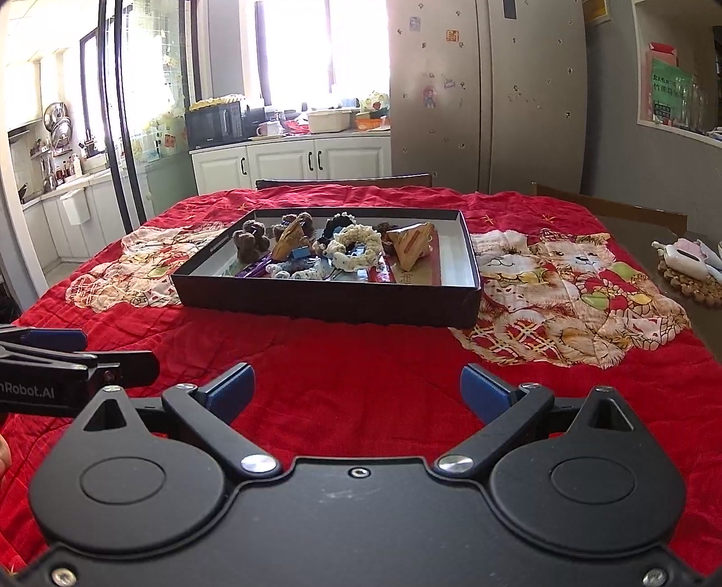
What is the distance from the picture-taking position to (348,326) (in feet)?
1.005

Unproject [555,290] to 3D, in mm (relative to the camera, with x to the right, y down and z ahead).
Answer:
(222, 6, 333)

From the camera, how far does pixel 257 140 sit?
1859 millimetres

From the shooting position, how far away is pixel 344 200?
641 mm

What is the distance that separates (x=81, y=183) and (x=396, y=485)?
3216mm

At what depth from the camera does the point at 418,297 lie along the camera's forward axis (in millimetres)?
285

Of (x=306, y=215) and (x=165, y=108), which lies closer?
(x=306, y=215)

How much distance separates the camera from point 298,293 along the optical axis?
30.5 cm

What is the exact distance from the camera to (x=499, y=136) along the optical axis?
127.0 centimetres

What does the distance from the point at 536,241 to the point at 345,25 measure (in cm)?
218.2

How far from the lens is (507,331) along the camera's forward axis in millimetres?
281

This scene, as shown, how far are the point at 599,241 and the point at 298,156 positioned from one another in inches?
68.94

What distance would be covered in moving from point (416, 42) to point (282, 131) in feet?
3.483

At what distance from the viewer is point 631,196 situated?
37.38 inches

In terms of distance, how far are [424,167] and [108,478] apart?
1525mm

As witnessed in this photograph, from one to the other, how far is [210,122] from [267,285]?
2057 millimetres

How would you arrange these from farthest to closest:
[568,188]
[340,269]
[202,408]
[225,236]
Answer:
[568,188]
[225,236]
[340,269]
[202,408]

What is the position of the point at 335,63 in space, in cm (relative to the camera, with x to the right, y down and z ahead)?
(-15.8, -151.1, 193.7)

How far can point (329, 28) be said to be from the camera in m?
1.806

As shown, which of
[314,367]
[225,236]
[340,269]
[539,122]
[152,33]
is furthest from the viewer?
[152,33]

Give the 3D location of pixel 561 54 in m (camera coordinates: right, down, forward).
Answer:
(0.882, -1.002, 1.007)

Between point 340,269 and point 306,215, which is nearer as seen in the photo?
point 340,269

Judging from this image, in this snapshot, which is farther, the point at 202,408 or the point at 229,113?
the point at 229,113
